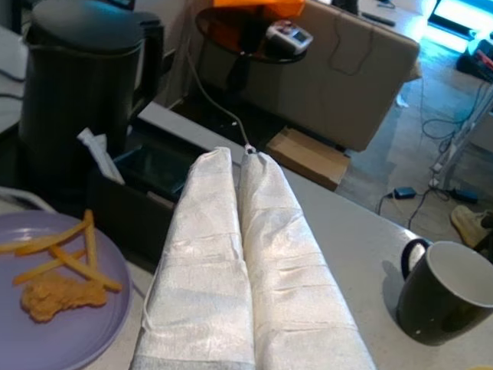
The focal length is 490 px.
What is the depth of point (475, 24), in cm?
401.9
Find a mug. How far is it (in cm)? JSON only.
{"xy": [447, 293], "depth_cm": 49.9}
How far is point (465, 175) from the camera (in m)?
2.58
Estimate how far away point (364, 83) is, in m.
2.01
